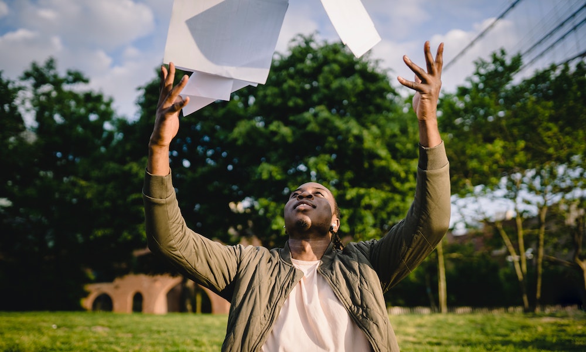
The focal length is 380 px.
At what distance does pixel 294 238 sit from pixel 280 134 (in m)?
11.0

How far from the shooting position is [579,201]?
1650 cm

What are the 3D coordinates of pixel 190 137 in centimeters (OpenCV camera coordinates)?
(-485, -181, 1789)

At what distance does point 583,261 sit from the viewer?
16.9 m

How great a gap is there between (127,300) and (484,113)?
28359 mm

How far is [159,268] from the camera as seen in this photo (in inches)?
769

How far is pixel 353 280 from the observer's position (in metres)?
2.14

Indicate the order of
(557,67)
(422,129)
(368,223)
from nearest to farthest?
(422,129), (368,223), (557,67)

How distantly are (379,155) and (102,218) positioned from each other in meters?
12.9

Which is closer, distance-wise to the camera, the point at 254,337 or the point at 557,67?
the point at 254,337

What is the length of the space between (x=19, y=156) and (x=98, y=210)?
5.54 metres

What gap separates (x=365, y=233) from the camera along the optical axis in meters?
12.7

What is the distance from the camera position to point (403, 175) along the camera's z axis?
1329 cm

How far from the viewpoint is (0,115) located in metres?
18.4

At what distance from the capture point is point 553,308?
55.7ft

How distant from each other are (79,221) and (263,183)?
12.3 meters

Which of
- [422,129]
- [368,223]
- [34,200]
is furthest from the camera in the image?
[34,200]

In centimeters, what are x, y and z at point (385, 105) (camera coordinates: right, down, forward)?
(359, -270, 1463)

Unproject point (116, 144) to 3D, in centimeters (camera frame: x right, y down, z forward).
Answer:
(-907, -161, 1945)

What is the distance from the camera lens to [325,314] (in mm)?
2080

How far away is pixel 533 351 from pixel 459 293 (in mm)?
23565

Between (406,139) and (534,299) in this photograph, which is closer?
(406,139)

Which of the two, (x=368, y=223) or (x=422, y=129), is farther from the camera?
(x=368, y=223)
